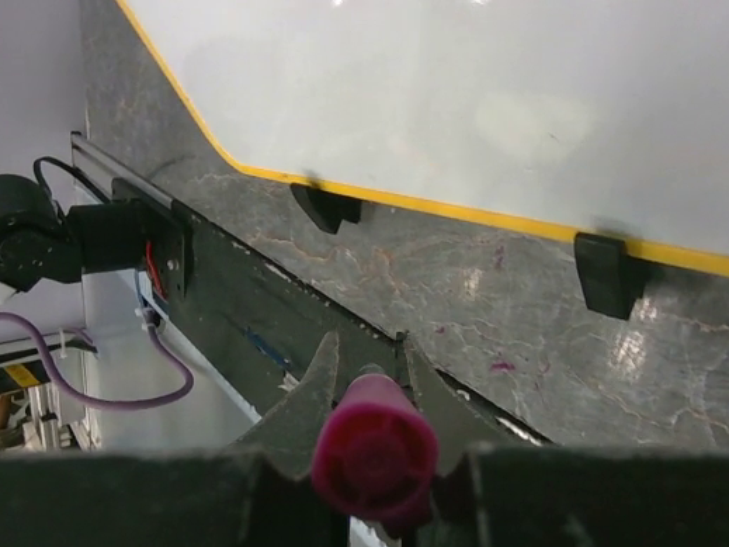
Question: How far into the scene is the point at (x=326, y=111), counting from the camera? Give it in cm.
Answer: About 21.3 cm.

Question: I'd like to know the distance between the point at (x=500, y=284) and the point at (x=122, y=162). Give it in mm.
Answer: About 498 mm.

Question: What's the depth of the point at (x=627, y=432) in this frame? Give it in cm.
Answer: About 18.5 cm.

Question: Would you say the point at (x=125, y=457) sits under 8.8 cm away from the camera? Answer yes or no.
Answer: Yes.

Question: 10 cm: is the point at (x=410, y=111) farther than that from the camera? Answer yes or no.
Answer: Yes.

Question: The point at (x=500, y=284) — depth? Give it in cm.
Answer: About 21.8 cm.

